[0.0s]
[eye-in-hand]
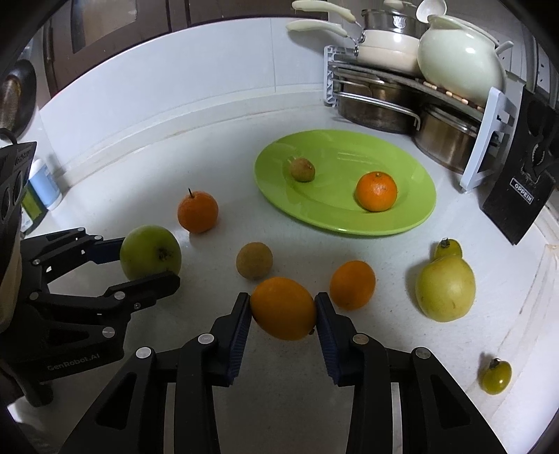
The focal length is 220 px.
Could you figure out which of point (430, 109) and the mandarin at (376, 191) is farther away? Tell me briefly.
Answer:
That would be point (430, 109).
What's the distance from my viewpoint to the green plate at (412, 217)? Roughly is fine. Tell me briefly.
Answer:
Maybe 177 mm.
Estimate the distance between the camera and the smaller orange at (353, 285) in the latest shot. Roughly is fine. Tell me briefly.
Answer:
I'd estimate 131 mm.
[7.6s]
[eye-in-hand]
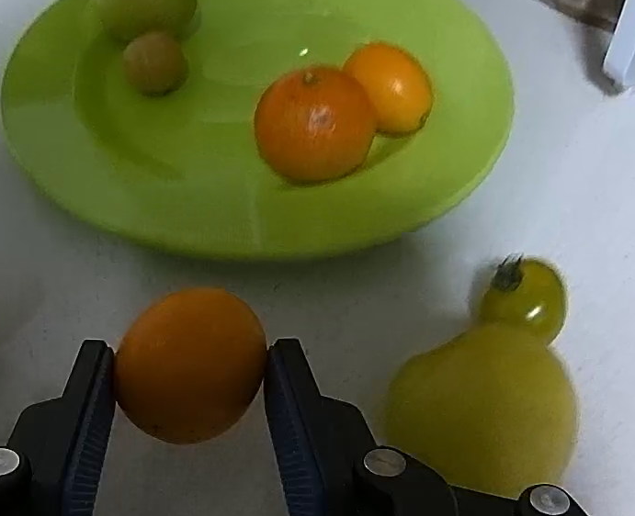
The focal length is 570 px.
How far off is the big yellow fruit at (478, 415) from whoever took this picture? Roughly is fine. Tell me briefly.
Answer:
Estimated at 118 mm.
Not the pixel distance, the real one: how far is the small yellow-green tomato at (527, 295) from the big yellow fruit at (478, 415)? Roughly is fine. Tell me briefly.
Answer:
About 54 mm apart.
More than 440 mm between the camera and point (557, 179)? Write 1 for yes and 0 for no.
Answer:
0
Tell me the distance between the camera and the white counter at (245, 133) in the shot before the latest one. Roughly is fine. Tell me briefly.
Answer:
The depth is 360 mm.
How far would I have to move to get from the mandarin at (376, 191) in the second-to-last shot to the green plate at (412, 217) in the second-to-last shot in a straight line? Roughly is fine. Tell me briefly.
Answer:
~44 mm
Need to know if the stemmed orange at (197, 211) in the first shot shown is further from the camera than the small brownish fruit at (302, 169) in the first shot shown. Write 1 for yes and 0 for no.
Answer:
0
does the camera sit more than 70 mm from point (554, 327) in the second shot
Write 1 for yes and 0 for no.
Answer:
1
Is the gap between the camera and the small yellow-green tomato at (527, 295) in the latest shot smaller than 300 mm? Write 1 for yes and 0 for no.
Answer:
1
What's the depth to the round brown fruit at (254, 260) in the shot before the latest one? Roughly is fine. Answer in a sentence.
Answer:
The round brown fruit at (254, 260) in the shot before the latest one sits about 151 mm away.
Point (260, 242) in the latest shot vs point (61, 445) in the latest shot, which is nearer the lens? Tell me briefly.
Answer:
Point (61, 445) in the latest shot, it seems.
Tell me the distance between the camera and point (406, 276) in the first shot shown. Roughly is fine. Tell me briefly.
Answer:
158 mm, roughly.
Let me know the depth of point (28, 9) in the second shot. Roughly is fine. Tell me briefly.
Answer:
Somewhere near 272 mm.
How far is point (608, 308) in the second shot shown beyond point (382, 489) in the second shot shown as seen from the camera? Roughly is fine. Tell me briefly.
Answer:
By about 112 mm.
